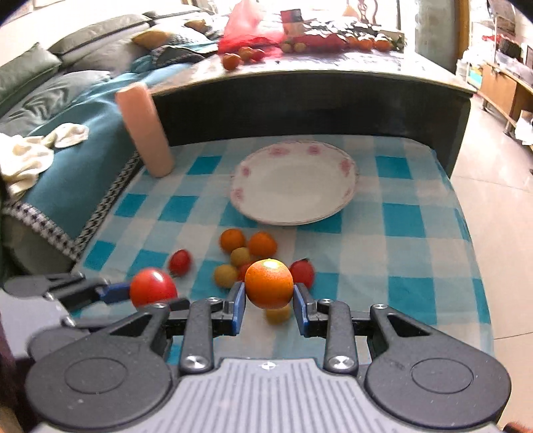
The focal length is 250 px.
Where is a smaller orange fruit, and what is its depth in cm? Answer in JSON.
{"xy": [262, 244], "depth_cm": 28.3}
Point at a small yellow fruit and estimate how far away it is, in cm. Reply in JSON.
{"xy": [225, 275], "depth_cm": 26.8}
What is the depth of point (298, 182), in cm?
36.2
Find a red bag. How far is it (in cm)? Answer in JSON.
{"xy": [243, 30], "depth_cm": 62.0}
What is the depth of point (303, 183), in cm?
35.9
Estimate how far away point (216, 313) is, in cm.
9.9
